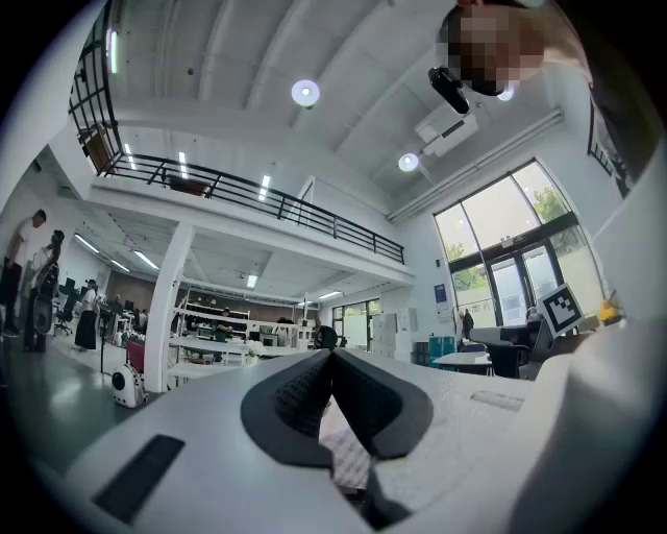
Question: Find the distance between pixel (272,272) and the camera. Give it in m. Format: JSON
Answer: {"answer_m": 4.12}

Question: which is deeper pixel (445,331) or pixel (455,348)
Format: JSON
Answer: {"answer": "pixel (445,331)"}

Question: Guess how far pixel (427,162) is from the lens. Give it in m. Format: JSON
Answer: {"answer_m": 3.76}

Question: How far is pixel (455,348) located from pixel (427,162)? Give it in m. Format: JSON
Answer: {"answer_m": 4.96}

